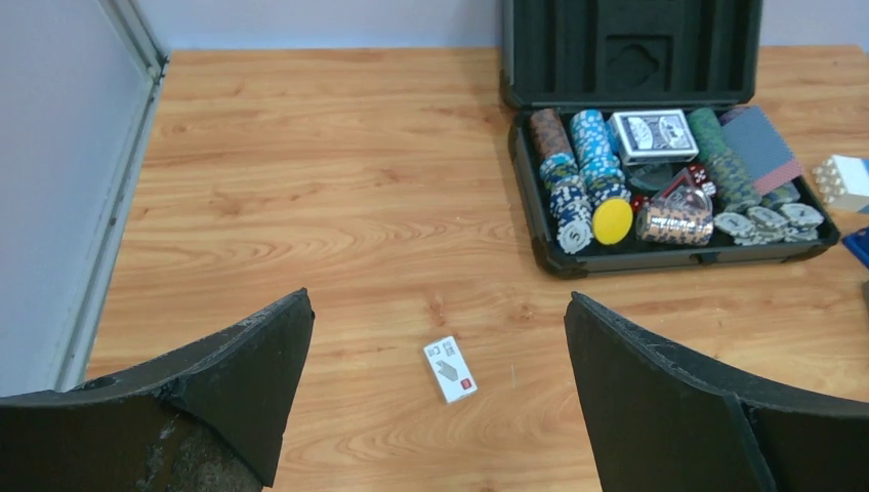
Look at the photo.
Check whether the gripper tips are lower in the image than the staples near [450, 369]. no
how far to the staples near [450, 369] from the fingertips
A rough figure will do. about 27 cm
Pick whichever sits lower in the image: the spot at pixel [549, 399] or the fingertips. the spot at pixel [549, 399]
